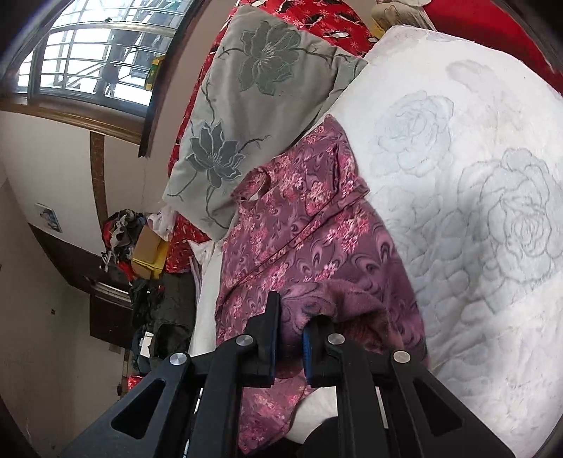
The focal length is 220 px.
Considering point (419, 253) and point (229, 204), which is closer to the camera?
point (419, 253)

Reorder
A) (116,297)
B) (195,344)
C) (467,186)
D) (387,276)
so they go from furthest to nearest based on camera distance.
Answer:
(116,297)
(195,344)
(387,276)
(467,186)

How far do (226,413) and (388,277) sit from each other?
15.6cm

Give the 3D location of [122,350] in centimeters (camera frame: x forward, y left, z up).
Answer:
(276.6, 295.7, -200.4)

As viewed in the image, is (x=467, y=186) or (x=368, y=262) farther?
(x=368, y=262)

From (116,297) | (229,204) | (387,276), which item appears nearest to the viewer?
(387,276)

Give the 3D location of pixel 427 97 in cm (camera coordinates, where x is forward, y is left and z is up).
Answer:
(15.2, -14.8, 14.8)

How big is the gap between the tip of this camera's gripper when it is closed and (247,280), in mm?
258

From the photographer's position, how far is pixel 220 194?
1.740ft

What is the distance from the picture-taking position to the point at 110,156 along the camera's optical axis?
2.572 ft

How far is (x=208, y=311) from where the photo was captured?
25.33 inches

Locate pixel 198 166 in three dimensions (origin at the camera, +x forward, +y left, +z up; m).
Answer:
(0.500, 0.216, 0.187)

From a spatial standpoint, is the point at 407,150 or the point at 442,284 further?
the point at 407,150

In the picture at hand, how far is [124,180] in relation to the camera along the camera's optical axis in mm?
925

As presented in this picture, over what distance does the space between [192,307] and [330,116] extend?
0.844 meters

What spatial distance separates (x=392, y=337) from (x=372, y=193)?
0.455ft

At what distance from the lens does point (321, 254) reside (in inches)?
9.51

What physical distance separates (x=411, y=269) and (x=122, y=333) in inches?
167.62

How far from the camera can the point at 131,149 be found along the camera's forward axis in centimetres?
77.9

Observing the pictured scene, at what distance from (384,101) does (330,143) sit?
0.324ft

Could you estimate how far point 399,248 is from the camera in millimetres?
160

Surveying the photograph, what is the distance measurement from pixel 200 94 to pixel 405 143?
44.5 cm

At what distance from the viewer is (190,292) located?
87.3 centimetres

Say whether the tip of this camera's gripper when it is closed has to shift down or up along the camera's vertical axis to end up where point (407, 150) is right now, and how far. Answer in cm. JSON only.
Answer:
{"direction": "up", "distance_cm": 12.2}

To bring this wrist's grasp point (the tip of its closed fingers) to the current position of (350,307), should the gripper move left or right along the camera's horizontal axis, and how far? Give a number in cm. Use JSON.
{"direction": "right", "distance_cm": 3.4}

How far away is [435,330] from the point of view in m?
0.114

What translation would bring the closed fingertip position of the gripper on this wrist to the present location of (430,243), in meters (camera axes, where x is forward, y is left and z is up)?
(0.006, -0.108, 0.034)
